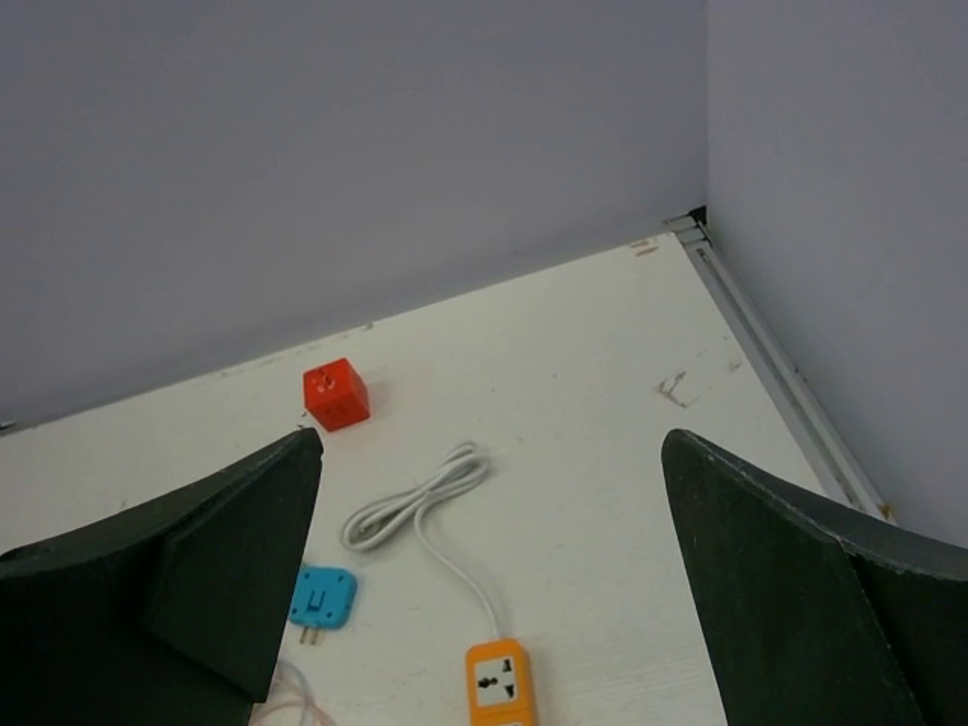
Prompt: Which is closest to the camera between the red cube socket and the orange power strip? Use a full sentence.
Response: Weighing the red cube socket against the orange power strip for camera distance, the nearer is the orange power strip.

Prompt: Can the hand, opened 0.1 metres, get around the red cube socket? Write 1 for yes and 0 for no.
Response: 1

